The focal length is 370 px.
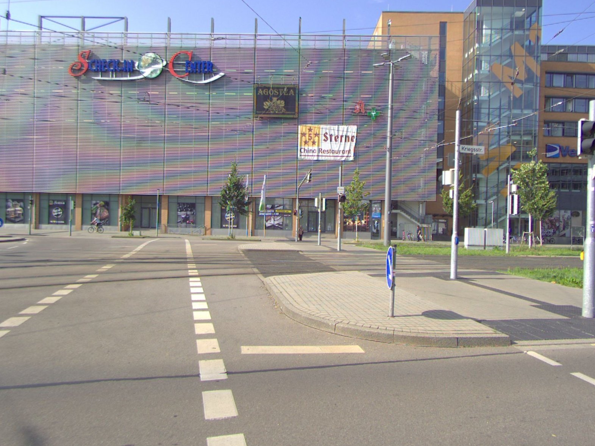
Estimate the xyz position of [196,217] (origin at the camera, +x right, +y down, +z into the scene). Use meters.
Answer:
(-12.33, -0.59, 45.03)

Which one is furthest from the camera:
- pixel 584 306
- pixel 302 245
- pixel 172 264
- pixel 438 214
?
pixel 438 214

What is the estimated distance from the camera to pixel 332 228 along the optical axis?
47451mm

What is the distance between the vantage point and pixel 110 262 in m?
11.2

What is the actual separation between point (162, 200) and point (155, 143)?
262 inches

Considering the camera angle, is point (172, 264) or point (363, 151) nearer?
point (172, 264)

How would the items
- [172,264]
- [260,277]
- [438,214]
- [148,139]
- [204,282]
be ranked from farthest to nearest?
[438,214]
[148,139]
[172,264]
[260,277]
[204,282]

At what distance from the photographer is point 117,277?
27.6ft

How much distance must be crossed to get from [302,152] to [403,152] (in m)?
12.9

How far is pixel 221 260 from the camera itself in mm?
12743

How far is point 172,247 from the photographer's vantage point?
1792 centimetres

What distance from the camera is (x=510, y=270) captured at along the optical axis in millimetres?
11956

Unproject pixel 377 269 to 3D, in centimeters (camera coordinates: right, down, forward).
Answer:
(237, 134, 1128)

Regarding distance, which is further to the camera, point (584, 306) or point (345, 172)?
point (345, 172)

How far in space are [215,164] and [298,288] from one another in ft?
129

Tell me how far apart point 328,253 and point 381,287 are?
10.2 meters

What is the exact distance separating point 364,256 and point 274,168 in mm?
30252

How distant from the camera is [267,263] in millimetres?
12253

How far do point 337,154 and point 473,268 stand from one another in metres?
34.1

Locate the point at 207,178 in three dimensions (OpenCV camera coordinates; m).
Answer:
(-10.85, -5.16, 44.45)

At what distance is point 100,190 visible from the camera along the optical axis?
44912mm

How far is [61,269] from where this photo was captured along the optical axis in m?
9.27

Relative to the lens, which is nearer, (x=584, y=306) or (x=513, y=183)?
(x=584, y=306)
